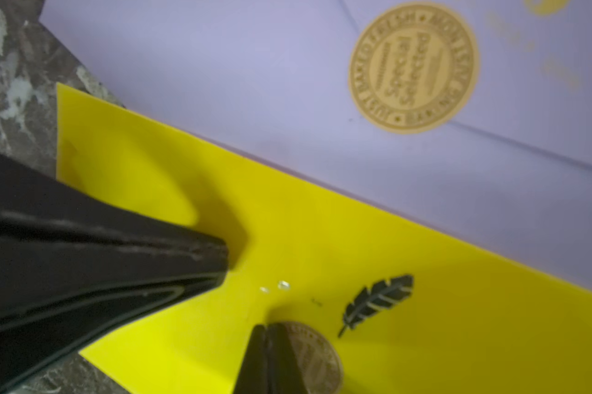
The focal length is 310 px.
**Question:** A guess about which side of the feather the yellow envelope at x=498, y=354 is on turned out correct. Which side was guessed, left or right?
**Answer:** right

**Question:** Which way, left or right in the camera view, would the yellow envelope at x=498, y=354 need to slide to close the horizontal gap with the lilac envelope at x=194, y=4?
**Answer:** left

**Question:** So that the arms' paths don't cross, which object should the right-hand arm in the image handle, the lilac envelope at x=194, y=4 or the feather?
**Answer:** the feather

